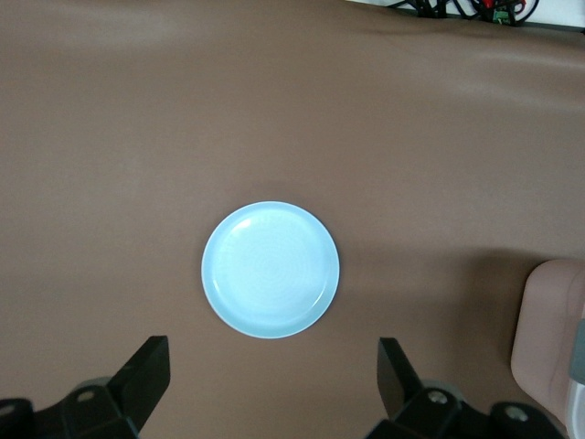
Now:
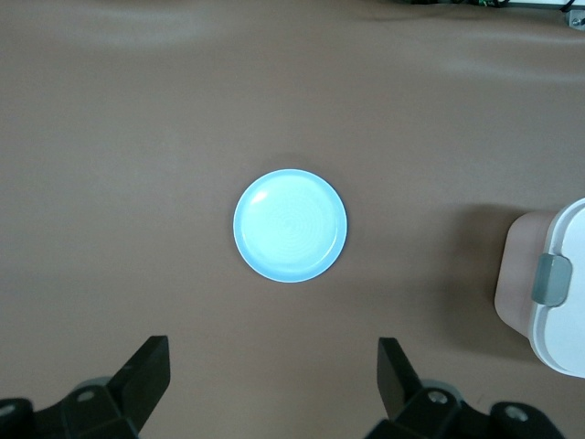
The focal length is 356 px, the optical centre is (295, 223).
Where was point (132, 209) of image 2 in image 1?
[79, 243]
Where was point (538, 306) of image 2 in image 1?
[578, 387]
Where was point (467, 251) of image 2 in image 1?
[478, 302]
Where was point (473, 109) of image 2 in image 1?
[487, 138]
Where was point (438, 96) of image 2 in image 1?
[447, 122]
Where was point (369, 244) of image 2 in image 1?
[365, 292]
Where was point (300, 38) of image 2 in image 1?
[289, 49]
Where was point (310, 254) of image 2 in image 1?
[294, 303]
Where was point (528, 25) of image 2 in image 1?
[548, 47]
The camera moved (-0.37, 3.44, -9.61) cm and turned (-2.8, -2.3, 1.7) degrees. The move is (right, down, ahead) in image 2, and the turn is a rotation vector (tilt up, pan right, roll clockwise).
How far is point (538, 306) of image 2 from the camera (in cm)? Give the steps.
In image 1: (578, 387)
Lens distortion: small
Without the rotation = (578, 387) rotated by (2.8, 2.3, -1.7) degrees = (600, 363)
Shift in x = 600 − 538 = 62 px
Pixels from centre = 600 − 295 = 305 px
Depth = (focal length × move right − pixels from centre × move ahead) ÷ shift = (356 × (-0.37) − 305 × (-9.61)) ÷ 62 = (-131.72 − (-2931.05)) ÷ 62 = 2799.33 ÷ 62 = 45.2 cm
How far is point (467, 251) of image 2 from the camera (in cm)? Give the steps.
In image 1: (478, 302)
Lens distortion: small
Without the rotation = (478, 302) rotated by (2.8, 2.3, -1.7) degrees = (497, 280)
Shift in x = 497 − 467 = 30 px
Pixels from centre = 497 − 295 = 202 px
Depth = (focal length × move right − pixels from centre × move ahead) ÷ shift = (356 × (-0.37) − 202 × (-9.61)) ÷ 30 = (-131.72 − (-1941.22)) ÷ 30 = 1809.5 ÷ 30 = 60.3 cm
